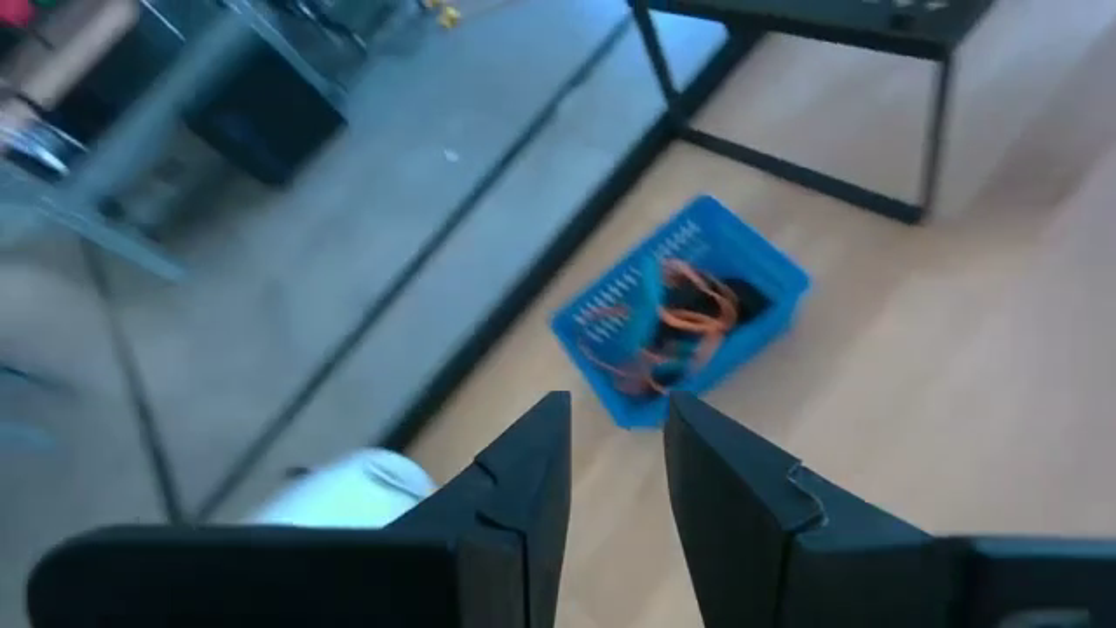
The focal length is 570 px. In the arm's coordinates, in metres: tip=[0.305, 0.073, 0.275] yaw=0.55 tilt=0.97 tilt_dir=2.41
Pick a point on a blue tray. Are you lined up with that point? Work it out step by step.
Blue tray: pixel (707, 238)
Going straight down, the gripper lands at: (763, 588)
Gap right in the picture ~ 0.004 m
Gap up in the picture ~ 0.244 m
Picture right, in the arm's axes = (cos(yaw), sin(yaw)) = (cos(0.55), sin(0.55)) = (0.853, 0.523)
Picture up, in the arm's axes = (-sin(yaw), cos(yaw)) = (-0.523, 0.853)
Move = gap right * picture right + gap up * picture up = 0.004 * (0.853, 0.523) + 0.244 * (-0.523, 0.853) = (-0.124, 0.210) m
Goal = tip + move = (0.305, 0.073) + (-0.124, 0.210) = (0.181, 0.283) m
Length of the move = sqrt((-0.124)**2 + 0.210**2) = 0.244 m
Lined up (within 0.02 m)? 0.244 >= 0.02, so no
